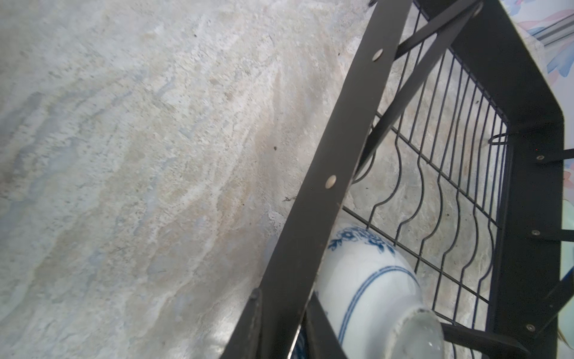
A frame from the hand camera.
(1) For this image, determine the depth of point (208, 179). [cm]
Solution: Relative to the camera, point (208, 179) sits at a depth of 14.2 cm.
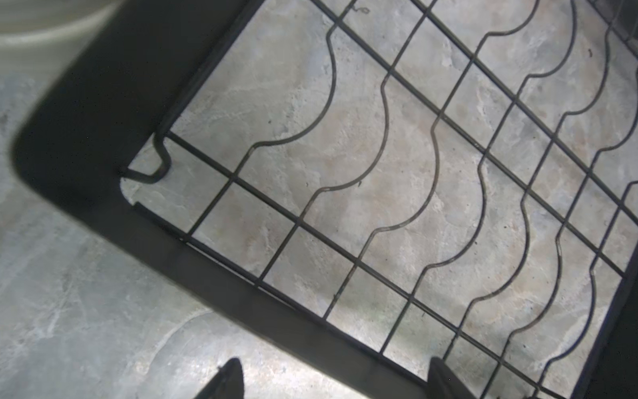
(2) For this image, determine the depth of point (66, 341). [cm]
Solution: Relative to the camera, point (66, 341) sits at a depth of 13.1 cm.
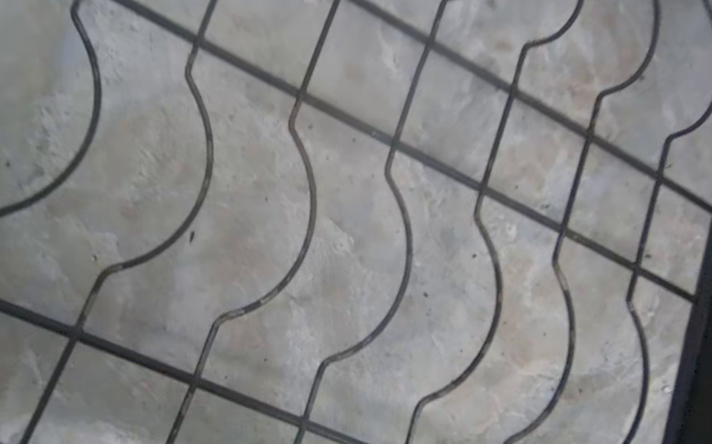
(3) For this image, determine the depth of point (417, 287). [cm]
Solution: Relative to the camera, point (417, 287) sits at a depth of 20.6 cm.
